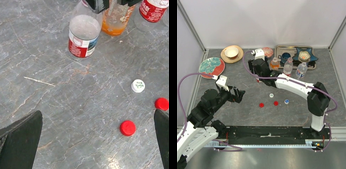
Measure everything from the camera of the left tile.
please estimate depth for the orange bottle near x=115, y=18
Round it. Don't use digits.
forty-four centimetres
What's the minimum gripper opening that fits around the white cap near x=138, y=86? Round it. Don't use digits.
three centimetres
